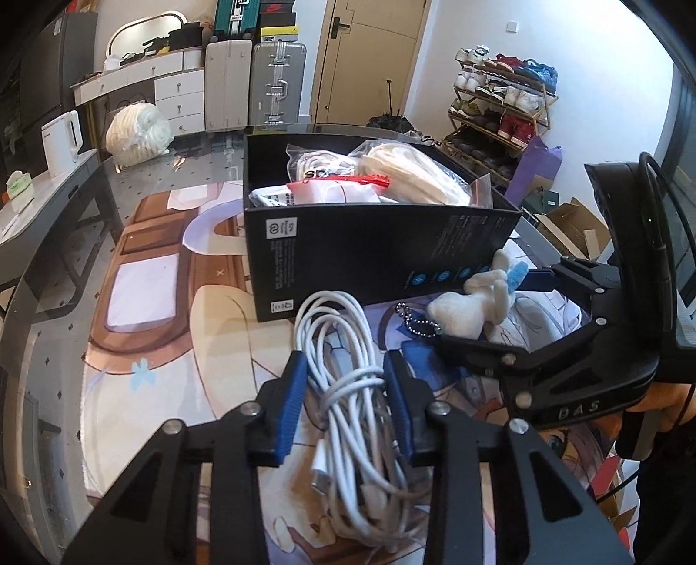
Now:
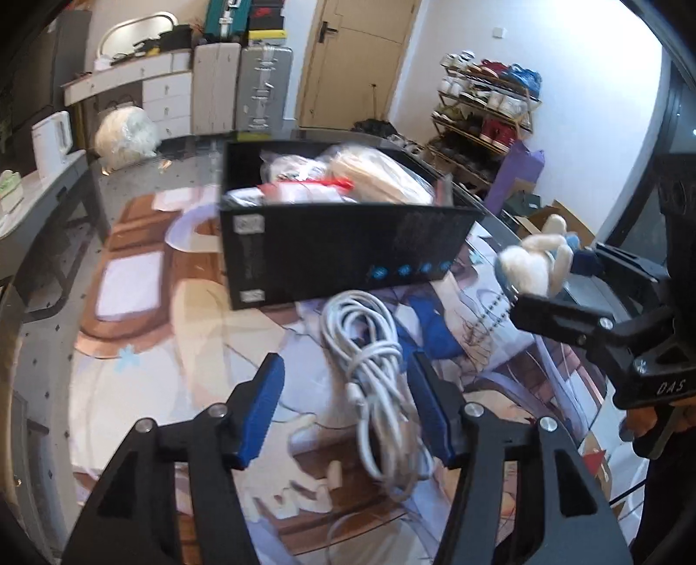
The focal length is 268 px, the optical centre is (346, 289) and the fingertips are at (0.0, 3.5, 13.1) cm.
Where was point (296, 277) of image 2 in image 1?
[329, 284]
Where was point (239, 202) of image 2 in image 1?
[264, 201]
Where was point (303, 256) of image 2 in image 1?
[339, 262]
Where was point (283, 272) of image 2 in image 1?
[314, 279]
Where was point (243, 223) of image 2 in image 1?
[274, 226]
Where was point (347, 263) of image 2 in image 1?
[385, 269]
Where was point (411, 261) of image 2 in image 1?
[450, 267]
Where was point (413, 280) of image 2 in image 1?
[451, 287]
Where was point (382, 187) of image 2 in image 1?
[420, 185]
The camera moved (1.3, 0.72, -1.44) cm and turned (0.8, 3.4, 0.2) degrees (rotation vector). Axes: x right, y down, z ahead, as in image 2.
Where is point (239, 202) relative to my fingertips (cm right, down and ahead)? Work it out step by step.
In image 1: (264, 201)
Lens distortion: small
Without the rotation = (264, 201) rotated by (-0.8, -3.4, -0.2) degrees = (246, 204)
Shift in x = 246 - 239 = 7 px, too small to triangulate
Depth by eye ≈ 16.4 cm
Right of the camera ≈ -7.3 cm
Down from the camera ≈ -5.9 cm
From the fingertips = (right, down, depth) - fingertips = (-7.3, -5.9, 16.4) - (0.0, 3.5, 13.1) = (-7.3, -9.4, 3.3) cm
Between the fingers? no
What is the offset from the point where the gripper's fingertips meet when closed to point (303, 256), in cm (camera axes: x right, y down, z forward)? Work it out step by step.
In image 1: (339, 262)
Lens distortion: small
Without the rotation = (339, 262) rotated by (-0.8, -3.4, -0.2) degrees = (323, 266)
Shift in x = 323 - 303 = 20 px
Pixels from centre = 323 - 346 = -23 px
Depth = (focal length × move right - pixels from centre × move ahead) / shift = (268 × 1.3 - (-23) × (-1.44)) / 20 = (348.4 - 33.12) / 20 = 315.28 / 20 = 15.8 cm
Right of the camera = (x - centre x) × depth / focal length = (303 - 346) × 15.8 / 268 = -2.5 cm
Down from the camera = (y - centre y) × depth / focal length = (256 - 289) × 15.8 / 268 = -1.9 cm
From the fingertips = (right, down, depth) - fingertips = (-2.5, -1.9, 15.8) - (0.0, 3.5, 13.1) = (-2.5, -5.4, 2.7) cm
Between the fingers? no
